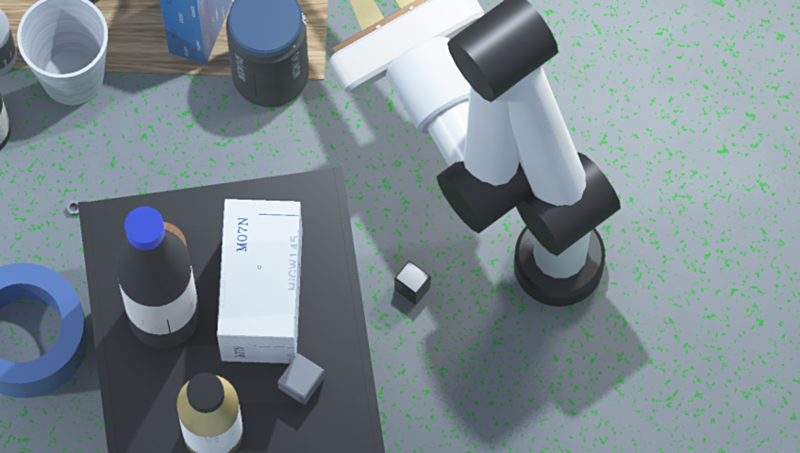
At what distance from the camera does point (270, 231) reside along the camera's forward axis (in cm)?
270.1

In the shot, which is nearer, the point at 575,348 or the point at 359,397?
the point at 359,397

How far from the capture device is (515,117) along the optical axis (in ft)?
9.14

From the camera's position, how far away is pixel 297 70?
3045mm

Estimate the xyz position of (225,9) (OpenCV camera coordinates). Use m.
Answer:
(-0.167, -0.207, 3.121)

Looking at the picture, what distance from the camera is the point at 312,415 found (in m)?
2.73

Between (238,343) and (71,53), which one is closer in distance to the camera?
(238,343)

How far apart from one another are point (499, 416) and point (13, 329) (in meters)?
0.46

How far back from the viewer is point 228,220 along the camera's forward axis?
2704 mm

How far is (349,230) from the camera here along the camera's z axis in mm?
2779

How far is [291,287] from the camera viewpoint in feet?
8.81

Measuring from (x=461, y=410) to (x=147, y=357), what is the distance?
0.39 metres

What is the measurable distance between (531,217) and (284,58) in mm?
289

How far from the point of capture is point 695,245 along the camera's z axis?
3.06 meters

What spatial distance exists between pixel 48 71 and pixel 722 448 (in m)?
0.73

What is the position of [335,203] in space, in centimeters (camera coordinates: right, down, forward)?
(-5.5, -2.0, 278.8)

